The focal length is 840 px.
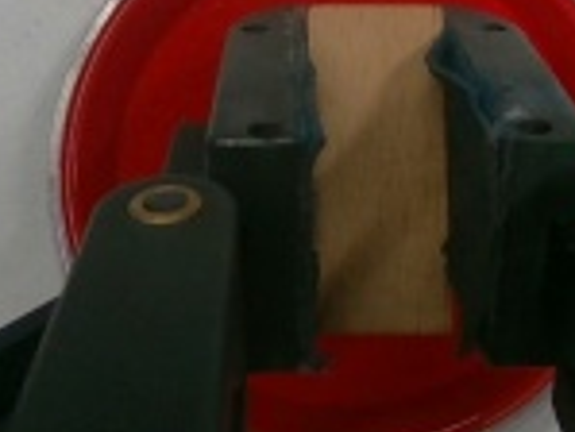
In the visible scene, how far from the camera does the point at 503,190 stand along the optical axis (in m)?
0.07

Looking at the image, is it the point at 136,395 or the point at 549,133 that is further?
the point at 549,133

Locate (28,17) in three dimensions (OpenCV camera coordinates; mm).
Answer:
(-39, -31, 128)

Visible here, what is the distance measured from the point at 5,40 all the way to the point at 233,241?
0.253 feet

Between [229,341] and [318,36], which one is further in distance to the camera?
[318,36]

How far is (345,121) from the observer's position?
0.09m

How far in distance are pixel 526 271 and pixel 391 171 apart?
0.057 feet

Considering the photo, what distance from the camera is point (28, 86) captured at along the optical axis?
12.7 centimetres

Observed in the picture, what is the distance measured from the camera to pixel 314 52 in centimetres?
9.0

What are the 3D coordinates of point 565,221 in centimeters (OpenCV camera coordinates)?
(2.5, 0.0, 7.4)

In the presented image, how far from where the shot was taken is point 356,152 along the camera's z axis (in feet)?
0.28

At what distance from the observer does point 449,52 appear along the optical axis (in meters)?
0.09

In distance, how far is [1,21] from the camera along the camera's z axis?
0.13m

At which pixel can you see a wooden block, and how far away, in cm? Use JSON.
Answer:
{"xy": [380, 179], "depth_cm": 8.5}

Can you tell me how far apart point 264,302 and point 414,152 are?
2.2 cm

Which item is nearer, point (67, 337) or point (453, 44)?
point (67, 337)

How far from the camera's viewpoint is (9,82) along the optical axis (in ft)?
0.42
